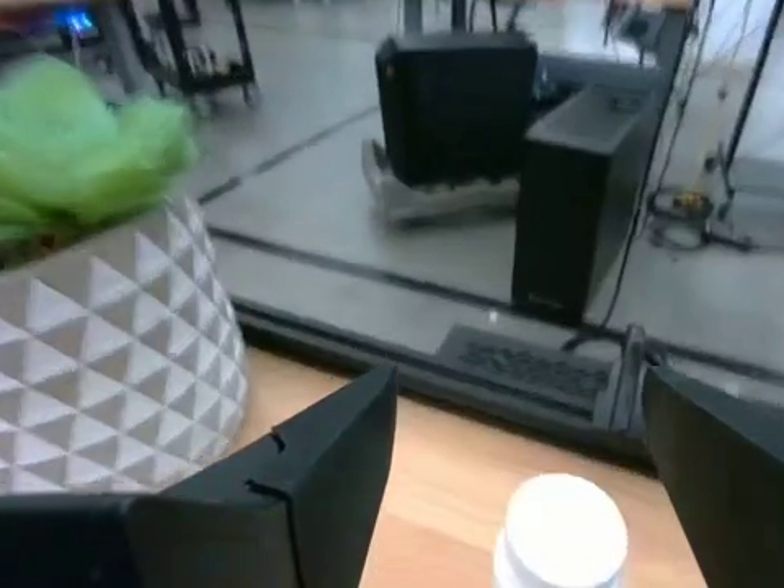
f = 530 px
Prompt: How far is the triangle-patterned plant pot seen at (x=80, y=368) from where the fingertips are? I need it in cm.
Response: about 16.1 centimetres

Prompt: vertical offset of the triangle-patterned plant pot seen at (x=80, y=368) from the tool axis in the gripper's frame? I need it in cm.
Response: 3.1 centimetres down

